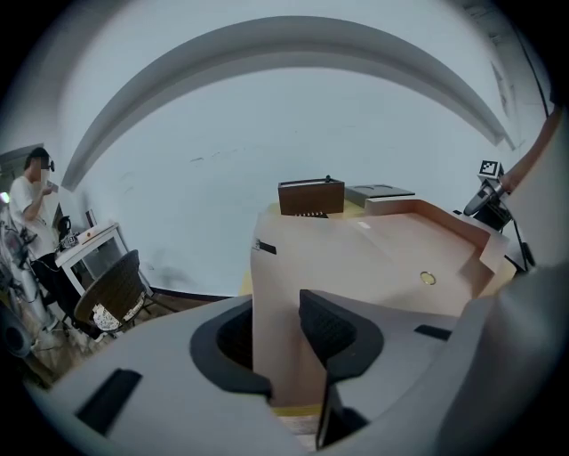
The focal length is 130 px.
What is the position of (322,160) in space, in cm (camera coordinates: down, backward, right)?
(-28.8, -52.9, 15.7)

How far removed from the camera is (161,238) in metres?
0.70

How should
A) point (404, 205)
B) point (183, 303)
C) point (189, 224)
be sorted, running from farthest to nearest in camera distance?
point (183, 303) → point (189, 224) → point (404, 205)

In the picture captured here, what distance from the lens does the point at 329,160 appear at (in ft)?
1.73

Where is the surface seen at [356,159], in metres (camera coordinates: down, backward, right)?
(-0.305, -0.523, 0.314)

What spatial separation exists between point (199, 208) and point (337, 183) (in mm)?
643

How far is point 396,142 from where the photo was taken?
47.5 cm

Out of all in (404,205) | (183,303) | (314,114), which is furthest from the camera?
(183,303)

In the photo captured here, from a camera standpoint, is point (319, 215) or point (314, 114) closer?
point (319, 215)

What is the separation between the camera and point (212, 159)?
52.3cm

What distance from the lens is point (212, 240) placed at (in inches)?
27.32

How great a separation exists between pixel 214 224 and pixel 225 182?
232mm

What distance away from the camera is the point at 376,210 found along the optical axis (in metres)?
0.34

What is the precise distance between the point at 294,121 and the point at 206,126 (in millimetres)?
383

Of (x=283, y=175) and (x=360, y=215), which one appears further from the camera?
(x=283, y=175)

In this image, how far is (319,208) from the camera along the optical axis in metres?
0.40

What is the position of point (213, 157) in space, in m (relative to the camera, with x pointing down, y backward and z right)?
(-0.317, -0.519, -0.319)

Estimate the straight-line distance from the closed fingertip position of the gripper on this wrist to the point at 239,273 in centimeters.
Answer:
77.4

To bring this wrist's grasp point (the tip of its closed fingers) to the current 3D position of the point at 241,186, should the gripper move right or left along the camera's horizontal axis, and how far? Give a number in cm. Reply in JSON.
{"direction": "left", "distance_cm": 20.7}

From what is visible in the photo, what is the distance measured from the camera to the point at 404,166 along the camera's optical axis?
1.714 feet

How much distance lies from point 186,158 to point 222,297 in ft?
3.03

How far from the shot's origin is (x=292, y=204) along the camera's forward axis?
39.7cm

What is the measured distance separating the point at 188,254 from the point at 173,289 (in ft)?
1.72

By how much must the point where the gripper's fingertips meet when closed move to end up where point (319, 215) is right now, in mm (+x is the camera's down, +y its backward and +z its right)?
(-93, -282, 94)

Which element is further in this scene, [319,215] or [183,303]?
[183,303]

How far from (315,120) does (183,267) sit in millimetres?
1148

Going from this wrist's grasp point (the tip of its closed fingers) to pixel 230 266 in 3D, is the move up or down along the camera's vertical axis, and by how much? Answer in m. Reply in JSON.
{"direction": "down", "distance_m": 0.180}
